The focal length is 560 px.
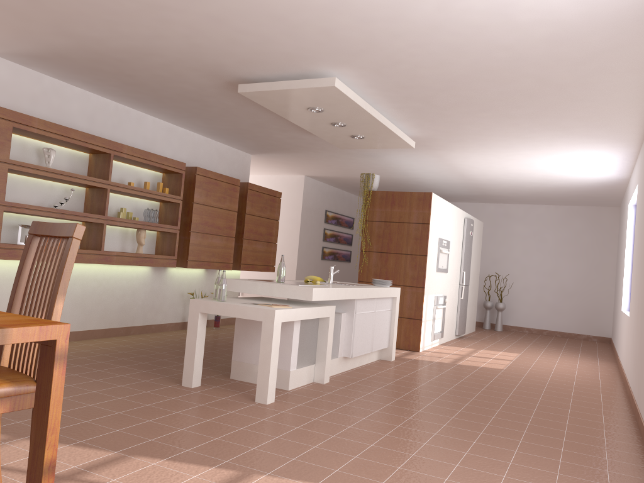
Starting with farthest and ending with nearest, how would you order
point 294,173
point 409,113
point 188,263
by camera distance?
point 294,173, point 188,263, point 409,113

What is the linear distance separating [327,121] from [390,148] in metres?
1.82

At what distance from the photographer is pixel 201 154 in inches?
284

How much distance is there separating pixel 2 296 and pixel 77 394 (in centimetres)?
180

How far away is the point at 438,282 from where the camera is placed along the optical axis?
296 inches

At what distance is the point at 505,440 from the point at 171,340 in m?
3.90

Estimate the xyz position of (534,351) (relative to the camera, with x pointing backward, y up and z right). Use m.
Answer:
(-7.94, -1.57, 3.02)

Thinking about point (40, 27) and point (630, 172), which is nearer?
point (40, 27)

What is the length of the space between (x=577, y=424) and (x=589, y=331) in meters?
7.05

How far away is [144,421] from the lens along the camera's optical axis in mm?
3206

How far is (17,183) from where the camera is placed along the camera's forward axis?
4.87 meters

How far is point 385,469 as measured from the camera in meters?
2.77

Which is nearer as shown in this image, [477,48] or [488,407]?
[477,48]

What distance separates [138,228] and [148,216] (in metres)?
0.20

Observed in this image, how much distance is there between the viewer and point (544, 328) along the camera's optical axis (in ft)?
35.0

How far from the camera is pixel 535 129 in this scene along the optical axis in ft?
18.1

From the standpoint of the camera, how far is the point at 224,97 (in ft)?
17.6

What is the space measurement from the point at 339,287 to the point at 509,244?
7246mm

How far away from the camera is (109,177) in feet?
17.7

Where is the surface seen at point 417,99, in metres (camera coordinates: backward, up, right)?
(-4.88, 1.25, 0.84)

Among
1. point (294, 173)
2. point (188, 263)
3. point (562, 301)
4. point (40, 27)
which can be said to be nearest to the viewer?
point (40, 27)

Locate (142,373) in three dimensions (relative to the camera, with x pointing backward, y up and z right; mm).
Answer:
(-4426, -1046, -1425)

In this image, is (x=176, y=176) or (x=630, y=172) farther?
(x=630, y=172)
